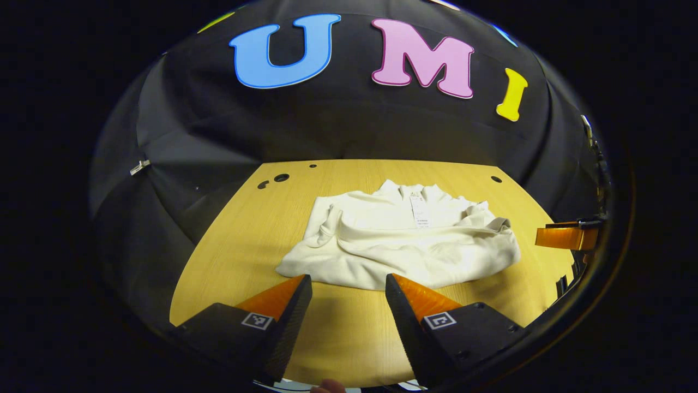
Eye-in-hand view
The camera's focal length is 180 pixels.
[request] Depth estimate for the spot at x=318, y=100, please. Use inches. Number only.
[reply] 16.8
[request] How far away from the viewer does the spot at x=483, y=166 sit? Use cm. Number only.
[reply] 62.8
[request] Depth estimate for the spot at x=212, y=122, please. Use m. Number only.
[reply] 0.423
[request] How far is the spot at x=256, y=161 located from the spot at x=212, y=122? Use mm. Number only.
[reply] 268
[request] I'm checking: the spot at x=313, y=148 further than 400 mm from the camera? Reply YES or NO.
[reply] YES
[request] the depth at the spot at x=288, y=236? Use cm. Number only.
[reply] 35.7
